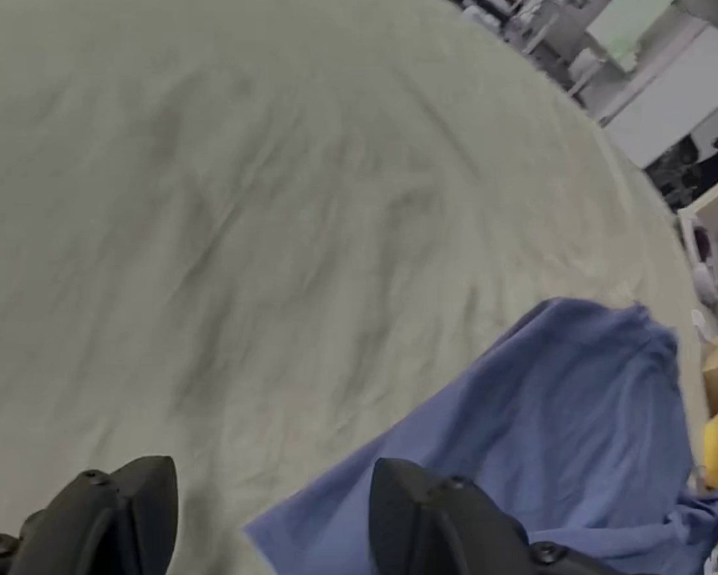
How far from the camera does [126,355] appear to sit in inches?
4.80

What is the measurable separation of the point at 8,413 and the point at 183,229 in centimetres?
11.3

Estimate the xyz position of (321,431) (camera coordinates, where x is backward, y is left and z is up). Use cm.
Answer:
(-14.9, 1.4, -6.1)

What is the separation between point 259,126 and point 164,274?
4.69 inches

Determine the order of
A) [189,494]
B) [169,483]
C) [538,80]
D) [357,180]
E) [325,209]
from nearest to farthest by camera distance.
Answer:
[169,483], [189,494], [325,209], [357,180], [538,80]

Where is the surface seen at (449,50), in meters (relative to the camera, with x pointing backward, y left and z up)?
(-0.468, -0.149, 0.342)

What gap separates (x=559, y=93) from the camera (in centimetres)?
76.0

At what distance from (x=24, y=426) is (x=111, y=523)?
3.37 inches

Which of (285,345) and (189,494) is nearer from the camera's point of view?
(189,494)

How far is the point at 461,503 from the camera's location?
0.071 metres

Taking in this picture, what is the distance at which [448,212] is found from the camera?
259 mm

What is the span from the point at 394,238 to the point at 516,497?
164 millimetres

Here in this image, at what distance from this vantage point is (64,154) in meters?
0.140

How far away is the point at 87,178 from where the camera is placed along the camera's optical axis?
5.60 inches

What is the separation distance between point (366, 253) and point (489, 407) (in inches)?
4.14

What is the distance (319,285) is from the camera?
180 mm

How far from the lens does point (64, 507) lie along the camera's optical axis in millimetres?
47

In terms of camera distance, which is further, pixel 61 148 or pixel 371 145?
pixel 371 145

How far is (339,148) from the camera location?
235 mm

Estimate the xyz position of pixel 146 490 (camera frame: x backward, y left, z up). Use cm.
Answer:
(-6.9, 4.9, -4.9)

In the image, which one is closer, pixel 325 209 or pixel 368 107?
pixel 325 209

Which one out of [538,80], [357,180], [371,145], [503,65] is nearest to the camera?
[357,180]
